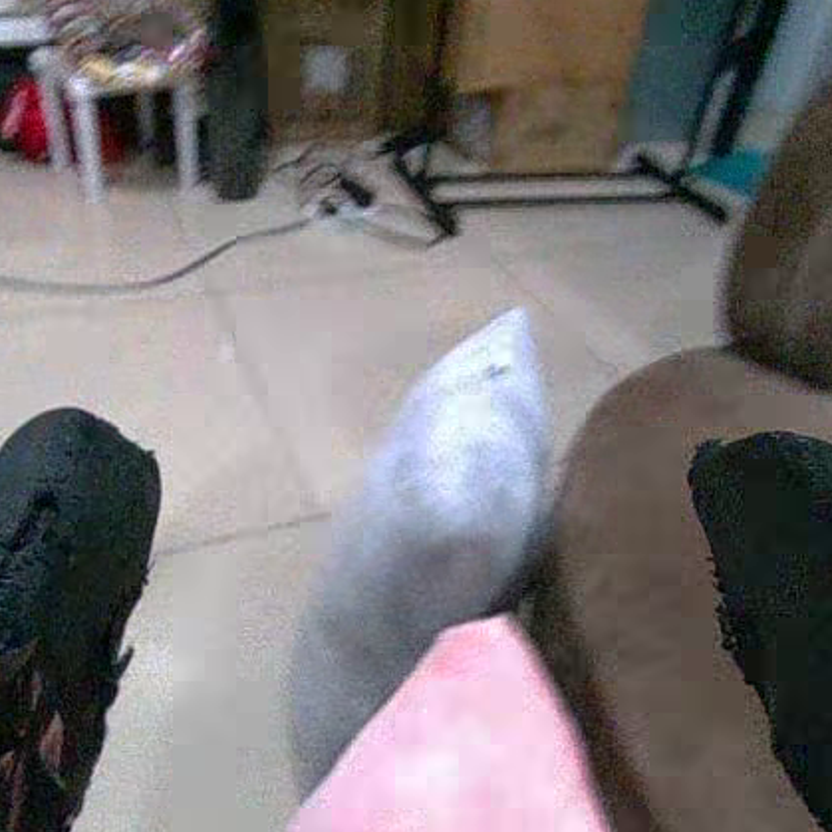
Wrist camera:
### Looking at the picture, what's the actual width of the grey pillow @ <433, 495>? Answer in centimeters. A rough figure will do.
13 centimeters

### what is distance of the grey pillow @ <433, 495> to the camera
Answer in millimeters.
481 millimeters

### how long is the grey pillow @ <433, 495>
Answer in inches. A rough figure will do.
16 inches

